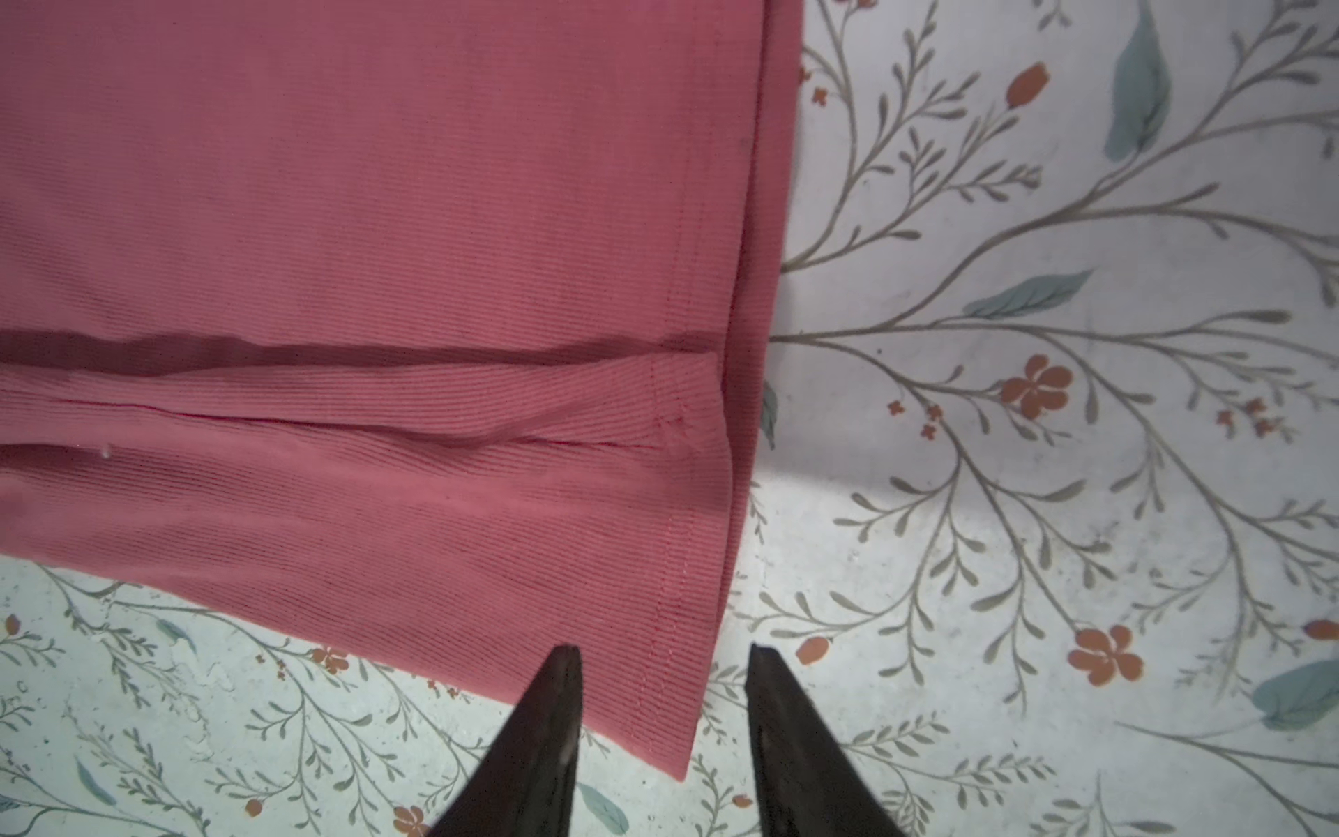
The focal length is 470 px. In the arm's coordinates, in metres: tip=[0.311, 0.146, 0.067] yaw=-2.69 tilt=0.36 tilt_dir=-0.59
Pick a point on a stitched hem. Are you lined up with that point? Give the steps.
Stitched hem: at (674, 566)
Going straight down, the gripper lands at: (689, 561)
Gap right in the picture ≈ -0.004 m
Gap up in the picture ≈ -0.002 m
Picture right, in the arm's axes = (cos(yaw), sin(yaw)) = (cos(-2.69), sin(-2.69)) = (-0.900, -0.436)
Picture up, in the arm's axes = (-sin(yaw), cos(yaw)) = (0.436, -0.900)
Move = gap right * picture right + gap up * picture up = -0.004 * (-0.900, -0.436) + (-0.002) * (0.436, -0.900) = (0.003, 0.004) m
New position = tip + move = (0.311, 0.146) + (0.003, 0.004) = (0.314, 0.150) m
Length of the move = sqrt(0.003^2 + 0.004^2) = 0.005 m
Lined up (within 0.02 m)? 0.005 < 0.02, so yes
